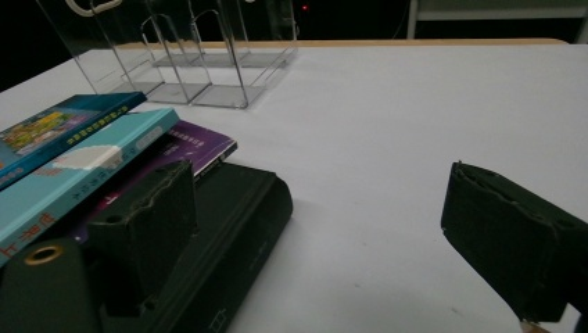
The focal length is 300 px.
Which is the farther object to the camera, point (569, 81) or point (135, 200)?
point (569, 81)

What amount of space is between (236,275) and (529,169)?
0.200 metres

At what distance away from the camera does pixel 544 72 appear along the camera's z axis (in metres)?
0.287

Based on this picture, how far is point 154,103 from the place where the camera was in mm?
364

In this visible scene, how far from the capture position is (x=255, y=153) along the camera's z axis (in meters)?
0.260

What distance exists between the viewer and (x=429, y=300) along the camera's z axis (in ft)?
0.488

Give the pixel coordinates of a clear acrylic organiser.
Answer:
(201, 63)

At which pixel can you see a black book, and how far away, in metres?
[236, 229], 0.154 metres

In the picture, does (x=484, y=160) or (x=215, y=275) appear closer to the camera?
(x=215, y=275)

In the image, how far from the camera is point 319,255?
0.579 ft

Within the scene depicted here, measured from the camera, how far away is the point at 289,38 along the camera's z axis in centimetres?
37.8

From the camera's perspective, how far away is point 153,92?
15.11 inches

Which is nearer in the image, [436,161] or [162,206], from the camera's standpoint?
[162,206]

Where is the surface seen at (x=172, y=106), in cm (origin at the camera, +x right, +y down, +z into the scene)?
(-14.2, -7.1, 35.3)

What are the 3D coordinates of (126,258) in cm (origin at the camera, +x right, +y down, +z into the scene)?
(-3.6, 2.0, 6.4)

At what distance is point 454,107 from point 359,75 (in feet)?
0.365

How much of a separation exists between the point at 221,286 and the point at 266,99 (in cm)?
23.0

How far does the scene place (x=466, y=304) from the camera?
0.145 metres

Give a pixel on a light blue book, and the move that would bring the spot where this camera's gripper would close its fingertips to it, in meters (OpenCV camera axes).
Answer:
[83, 167], offset (-0.126, -0.006, 0.056)

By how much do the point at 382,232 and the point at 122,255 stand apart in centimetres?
15.0
